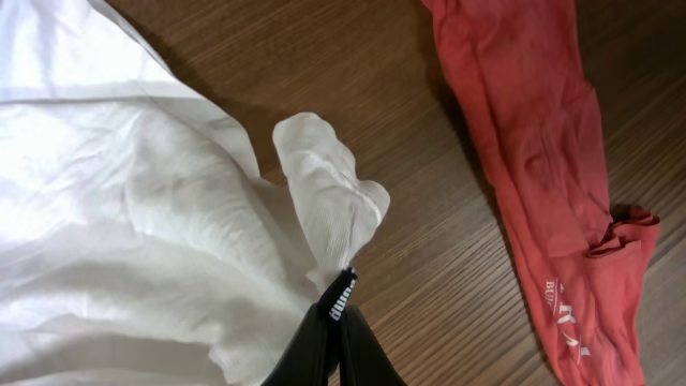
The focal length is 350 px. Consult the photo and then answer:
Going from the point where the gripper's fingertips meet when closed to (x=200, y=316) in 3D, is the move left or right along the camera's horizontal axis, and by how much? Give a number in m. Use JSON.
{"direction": "left", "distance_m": 0.103}

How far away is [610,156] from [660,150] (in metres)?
0.059

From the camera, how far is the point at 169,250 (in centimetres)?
25.3

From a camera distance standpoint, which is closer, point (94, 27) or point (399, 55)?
point (94, 27)

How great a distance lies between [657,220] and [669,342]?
5.67 inches

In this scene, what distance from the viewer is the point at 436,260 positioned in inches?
12.21

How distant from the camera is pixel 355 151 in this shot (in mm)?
293

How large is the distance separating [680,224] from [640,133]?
0.106 m

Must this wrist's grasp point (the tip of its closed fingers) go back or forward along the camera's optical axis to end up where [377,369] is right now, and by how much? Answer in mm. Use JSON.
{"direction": "back", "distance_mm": 35}

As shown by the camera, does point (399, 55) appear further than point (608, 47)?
No

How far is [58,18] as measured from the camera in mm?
240

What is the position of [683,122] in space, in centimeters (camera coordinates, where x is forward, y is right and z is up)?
(34.6, 34.5, 6.9)

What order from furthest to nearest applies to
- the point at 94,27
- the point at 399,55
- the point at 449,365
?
the point at 449,365 > the point at 399,55 > the point at 94,27

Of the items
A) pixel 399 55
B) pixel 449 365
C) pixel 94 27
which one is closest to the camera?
pixel 94 27

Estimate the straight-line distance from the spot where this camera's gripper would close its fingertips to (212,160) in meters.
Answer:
0.187

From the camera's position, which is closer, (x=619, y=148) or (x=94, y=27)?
(x=94, y=27)

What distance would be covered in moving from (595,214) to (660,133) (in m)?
0.125

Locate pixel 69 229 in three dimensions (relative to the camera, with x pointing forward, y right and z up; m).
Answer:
(0.250, -0.196, -0.028)

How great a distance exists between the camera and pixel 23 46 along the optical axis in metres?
0.238

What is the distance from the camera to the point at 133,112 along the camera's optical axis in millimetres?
247

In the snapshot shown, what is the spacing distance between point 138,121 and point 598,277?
0.395 m

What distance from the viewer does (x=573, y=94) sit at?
29.4 centimetres

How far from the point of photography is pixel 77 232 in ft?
0.821

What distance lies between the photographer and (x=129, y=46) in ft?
0.798

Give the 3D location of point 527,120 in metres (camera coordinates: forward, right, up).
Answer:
(0.290, 0.158, 0.060)

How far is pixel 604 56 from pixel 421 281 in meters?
0.275

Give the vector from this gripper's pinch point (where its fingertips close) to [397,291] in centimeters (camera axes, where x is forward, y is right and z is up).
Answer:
(21.1, 5.1, -5.2)
